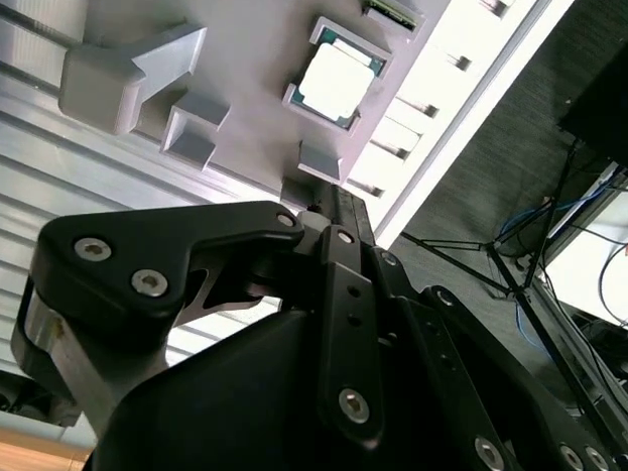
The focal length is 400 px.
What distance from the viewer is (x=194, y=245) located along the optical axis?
8.7 cm

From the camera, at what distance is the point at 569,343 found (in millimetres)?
1055

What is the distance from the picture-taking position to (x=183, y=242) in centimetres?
8.6

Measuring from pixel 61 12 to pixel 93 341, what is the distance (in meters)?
0.300

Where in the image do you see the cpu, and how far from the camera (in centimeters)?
(337, 80), 27.7 centimeters

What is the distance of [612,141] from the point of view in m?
0.967

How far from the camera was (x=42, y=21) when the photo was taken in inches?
10.92

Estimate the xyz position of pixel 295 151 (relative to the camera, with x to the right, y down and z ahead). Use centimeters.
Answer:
(-1.5, -6.7, 32.3)

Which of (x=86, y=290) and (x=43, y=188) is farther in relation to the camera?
(x=43, y=188)

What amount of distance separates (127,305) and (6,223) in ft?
1.302

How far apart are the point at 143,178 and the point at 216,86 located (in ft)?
0.355

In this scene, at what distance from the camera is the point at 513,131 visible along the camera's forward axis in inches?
46.00

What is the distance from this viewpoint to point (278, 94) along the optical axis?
298mm

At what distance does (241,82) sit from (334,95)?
0.070 m

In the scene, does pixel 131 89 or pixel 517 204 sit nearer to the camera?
pixel 131 89

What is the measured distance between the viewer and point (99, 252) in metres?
0.073

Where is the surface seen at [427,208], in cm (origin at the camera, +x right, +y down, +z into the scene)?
(37.6, -9.0, 132.2)

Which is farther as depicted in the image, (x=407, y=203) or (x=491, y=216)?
(x=491, y=216)
